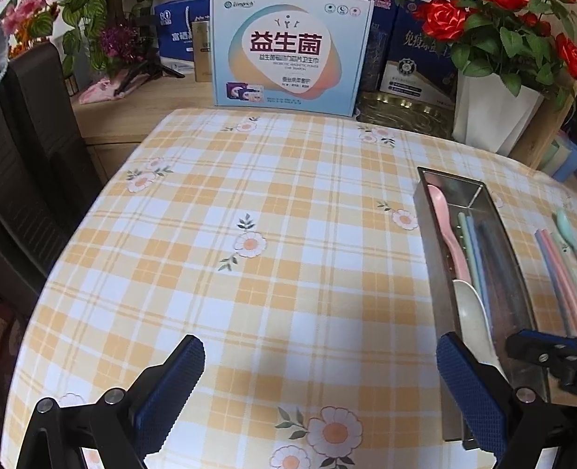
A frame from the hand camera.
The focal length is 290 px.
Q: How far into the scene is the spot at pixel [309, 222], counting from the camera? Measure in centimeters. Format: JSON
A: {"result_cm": 29.2}
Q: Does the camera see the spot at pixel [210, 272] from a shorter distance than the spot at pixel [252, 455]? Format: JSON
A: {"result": false}
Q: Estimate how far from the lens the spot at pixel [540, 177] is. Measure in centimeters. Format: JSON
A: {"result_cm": 38.6}
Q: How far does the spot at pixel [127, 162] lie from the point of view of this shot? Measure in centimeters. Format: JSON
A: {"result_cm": 36.4}
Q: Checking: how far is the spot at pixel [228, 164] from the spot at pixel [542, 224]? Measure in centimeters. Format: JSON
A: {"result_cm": 47.3}
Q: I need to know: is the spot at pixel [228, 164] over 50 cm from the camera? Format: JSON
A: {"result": false}
